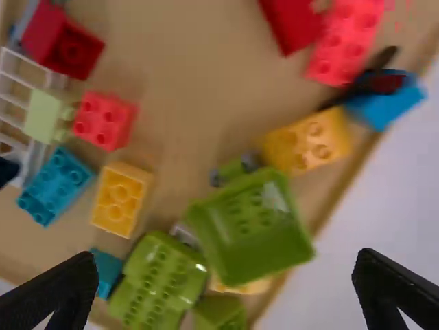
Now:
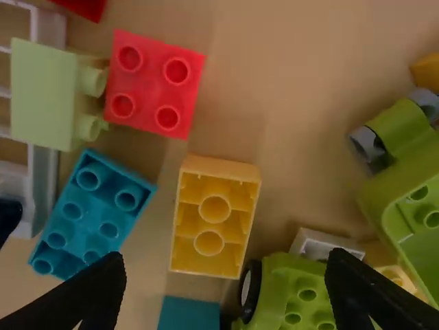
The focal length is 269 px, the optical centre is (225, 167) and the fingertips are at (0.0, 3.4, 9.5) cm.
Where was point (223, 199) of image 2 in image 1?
[125, 189]
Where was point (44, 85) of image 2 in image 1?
[43, 111]
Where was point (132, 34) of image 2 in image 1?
[92, 94]
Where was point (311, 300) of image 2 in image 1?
[163, 260]
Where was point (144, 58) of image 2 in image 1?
[95, 107]
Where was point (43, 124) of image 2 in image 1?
[38, 129]
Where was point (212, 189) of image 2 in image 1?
[120, 182]
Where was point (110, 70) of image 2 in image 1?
[78, 109]
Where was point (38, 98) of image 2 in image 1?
[38, 117]
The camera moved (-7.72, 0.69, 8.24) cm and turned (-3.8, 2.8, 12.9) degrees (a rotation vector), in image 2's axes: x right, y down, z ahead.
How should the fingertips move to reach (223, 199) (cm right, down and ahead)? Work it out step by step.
Same point in image 1: (125, 189)
Lens distortion: small
Corrected for the turn = (125, 189) rotated by (3.8, -2.8, -12.9) degrees = (116, 195)
Disparity in x = 116 − 223 = -107 px
Pixels from centre = 116 − 225 = -109 px
Depth = (focal length × move right − pixels from centre × move ahead) / disparity = (269 × (-7.72) − (-109) × 8.24) / (-107) = (-2076.68 − (-898.16)) / (-107) = -1178.52 / (-107) = 11.0 cm
Right of the camera = (x − centre x) × depth / focal length = (223 − 225) × 11.0 / 269 = -0.1 cm
Down from the camera = (y − centre y) × depth / focal length = (199 − 167) × 11.0 / 269 = 1.3 cm
From the fingertips = (right, down, depth) − fingertips = (-0.1, 1.3, 11.0) − (0.0, 3.4, 9.5) = (-0.1, -2.1, 1.5) cm
If I closed now, would that point be between the fingertips? no
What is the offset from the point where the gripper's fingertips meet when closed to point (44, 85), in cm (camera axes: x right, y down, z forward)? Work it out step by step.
Same point in image 1: (43, 111)
Lens distortion: small
Corrected for the turn = (43, 111) rotated by (3.8, -2.8, -12.9) degrees = (11, 136)
Disparity in y = 136 − 85 = 51 px
Pixels from centre = 136 − 167 = -31 px
Depth = (focal length × move down − pixels from centre × move ahead) / disparity = (269 × 0.69 − (-31) × 8.24) / 51 = (185.61 − (-255.44)) / 51 = 441.05 / 51 = 8.6 cm
Right of the camera = (x − centre x) × depth / focal length = (44 − 225) × 8.6 / 269 = -5.8 cm
Down from the camera = (y − centre y) × depth / focal length = (85 − 167) × 8.6 / 269 = -2.6 cm
From the fingertips = (right, down, depth) − fingertips = (-5.8, -2.6, 8.6) − (0.0, 3.4, 9.5) = (-5.8, -6.0, -0.9) cm
If I closed now, would that point be between the fingertips? no
